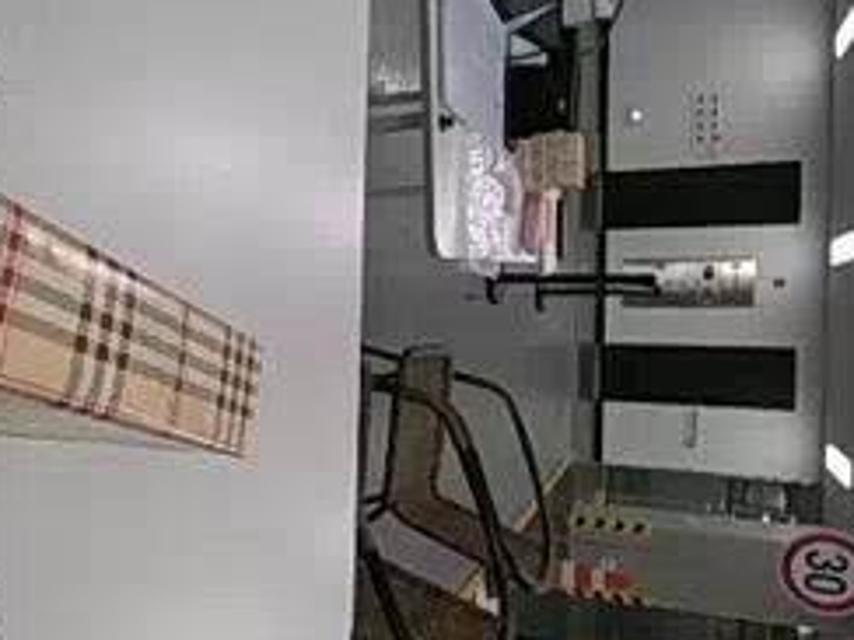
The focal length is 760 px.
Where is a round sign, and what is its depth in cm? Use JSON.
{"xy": [827, 568], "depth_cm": 404.1}
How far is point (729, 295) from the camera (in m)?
8.949
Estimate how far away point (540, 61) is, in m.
1.418
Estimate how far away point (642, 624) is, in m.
9.428
